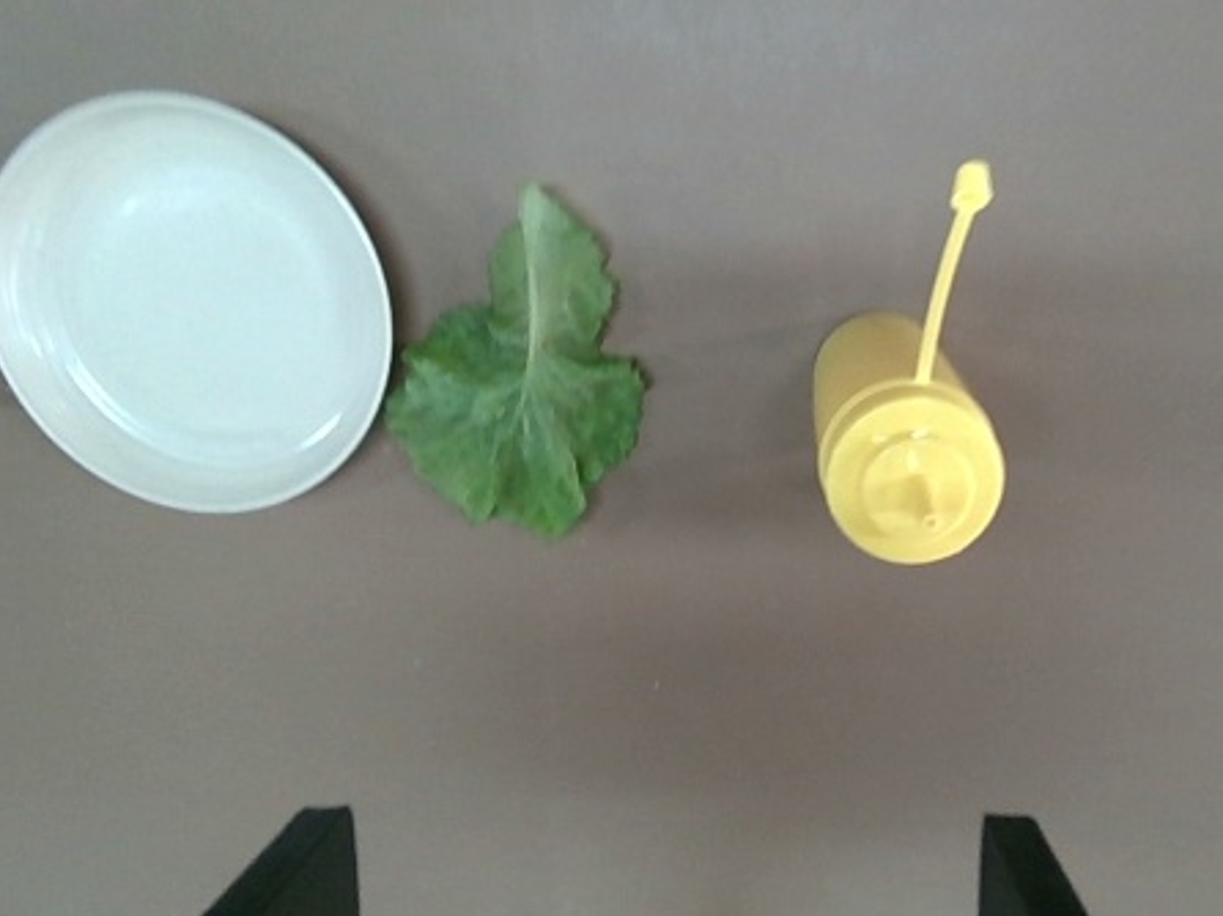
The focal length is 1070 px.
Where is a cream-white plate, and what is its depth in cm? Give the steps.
Pixel: (179, 283)
Endpoints: (24, 142), (342, 460)
Apparent span = √((342 - 24)² + (460 - 142)²) = 450 px
True span ≈ 20.2 cm
Distance = focal length × true span / apparent span = 1070 × 20.2 / 450 = 48.0 cm
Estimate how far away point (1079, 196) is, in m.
0.496
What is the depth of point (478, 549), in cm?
56.0
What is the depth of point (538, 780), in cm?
59.8
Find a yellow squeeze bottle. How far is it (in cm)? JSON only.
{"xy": [911, 464], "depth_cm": 36.0}
